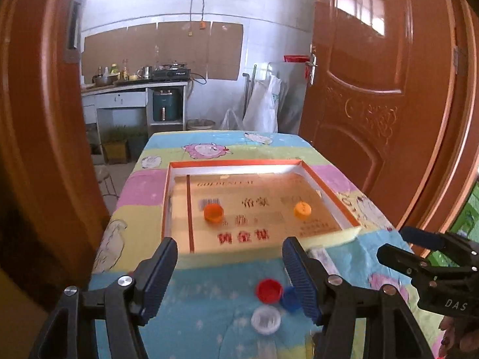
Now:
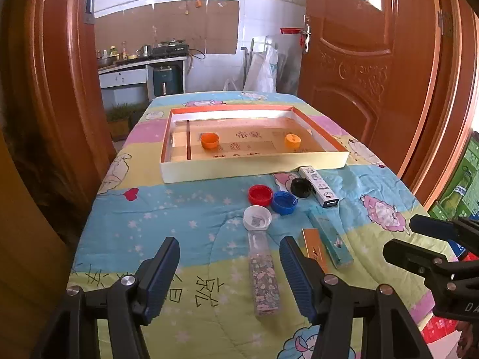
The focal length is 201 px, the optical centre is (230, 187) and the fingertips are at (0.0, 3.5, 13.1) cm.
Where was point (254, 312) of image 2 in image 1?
out of view
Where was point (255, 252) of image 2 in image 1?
[263, 358]
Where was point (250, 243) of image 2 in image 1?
[258, 348]
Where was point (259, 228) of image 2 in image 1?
[267, 331]
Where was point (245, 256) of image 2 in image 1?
[253, 358]
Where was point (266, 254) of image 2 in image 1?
out of view
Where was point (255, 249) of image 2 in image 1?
[263, 355]
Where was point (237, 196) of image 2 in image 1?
[244, 288]
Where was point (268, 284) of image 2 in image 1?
out of view
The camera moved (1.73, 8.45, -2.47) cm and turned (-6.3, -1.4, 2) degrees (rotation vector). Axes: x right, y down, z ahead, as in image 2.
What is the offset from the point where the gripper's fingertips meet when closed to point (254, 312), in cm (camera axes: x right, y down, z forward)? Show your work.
In image 1: out of view, so can't triangulate
Depth by eye: about 14.1 cm
Right of the camera: about 1.9 cm
Down from the camera: about 10.2 cm
From the fingertips = (right, down, depth) - fingertips = (1.9, 10.2, 14.1) - (0.0, 3.5, 13.1) = (1.9, 6.7, 1.0) cm
Between the fingers? no
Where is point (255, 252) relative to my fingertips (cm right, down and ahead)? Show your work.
In image 1: (263, 358)
Lens distortion: too large to triangulate
Depth by eye: about 17.0 cm
Right of the camera: about 2.2 cm
Down from the camera: about 5.7 cm
From the fingertips = (right, down, depth) - fingertips = (2.2, 5.7, 17.0) - (0.0, 3.5, 13.1) = (2.2, 2.2, 3.9) cm
Between the fingers? no
